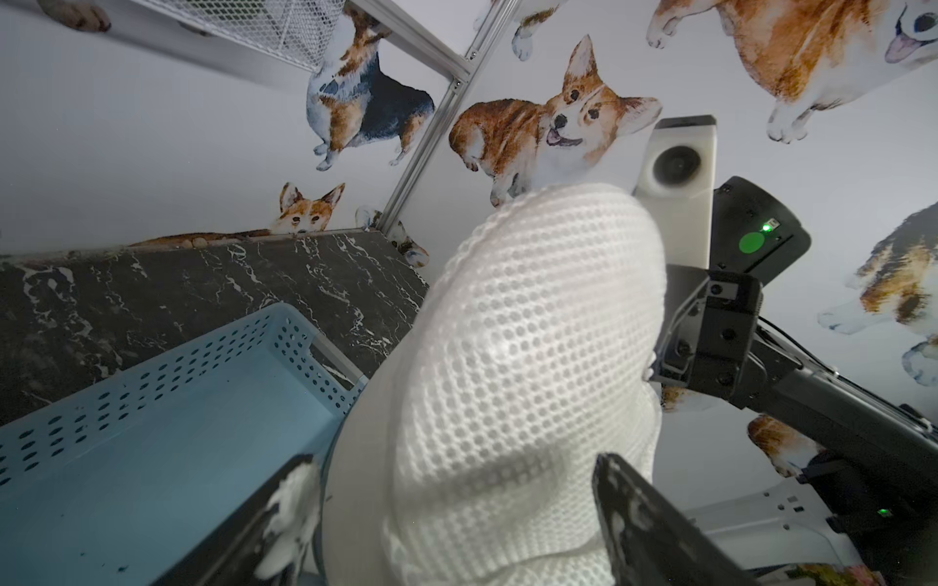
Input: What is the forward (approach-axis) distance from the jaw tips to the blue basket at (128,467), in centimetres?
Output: About 14.1 centimetres.
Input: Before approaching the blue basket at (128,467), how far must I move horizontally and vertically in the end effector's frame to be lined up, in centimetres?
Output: You'd move 31.1 centimetres left and 19.4 centimetres down.
